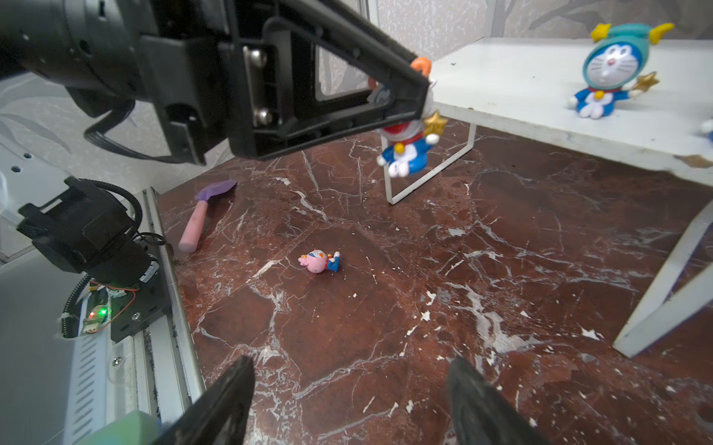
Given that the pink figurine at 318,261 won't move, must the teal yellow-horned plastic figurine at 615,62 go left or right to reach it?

left

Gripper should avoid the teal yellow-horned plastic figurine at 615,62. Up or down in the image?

down

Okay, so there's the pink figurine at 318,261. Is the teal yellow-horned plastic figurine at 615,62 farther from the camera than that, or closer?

closer

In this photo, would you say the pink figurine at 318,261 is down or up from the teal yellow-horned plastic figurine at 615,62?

down

